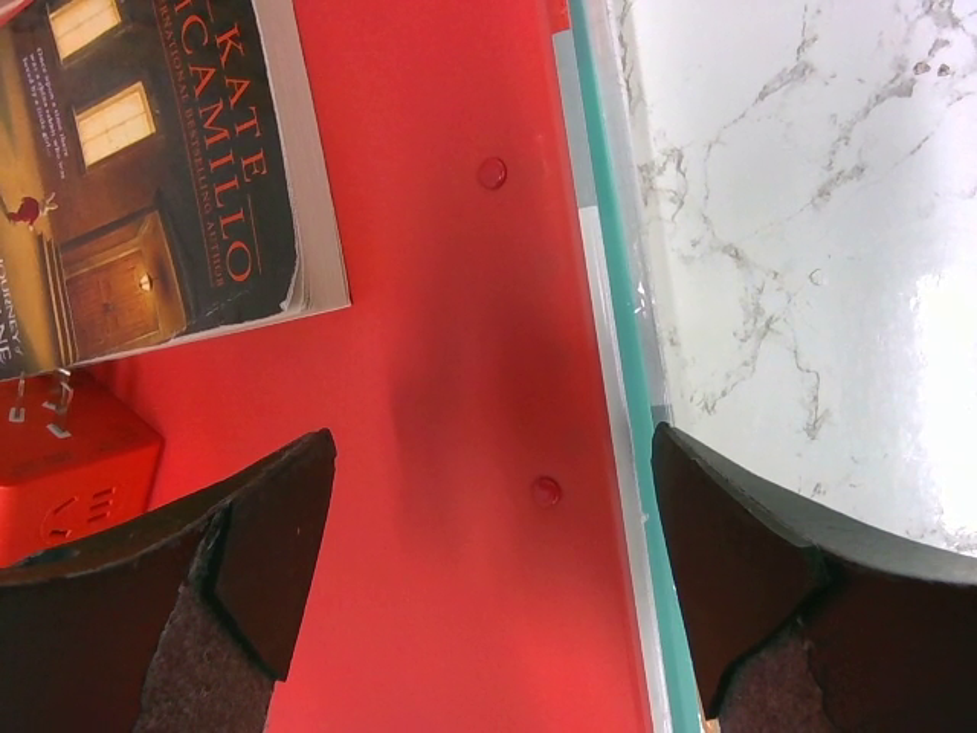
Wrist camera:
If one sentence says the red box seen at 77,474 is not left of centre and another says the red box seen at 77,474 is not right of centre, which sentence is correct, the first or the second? The second
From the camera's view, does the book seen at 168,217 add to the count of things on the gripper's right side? No
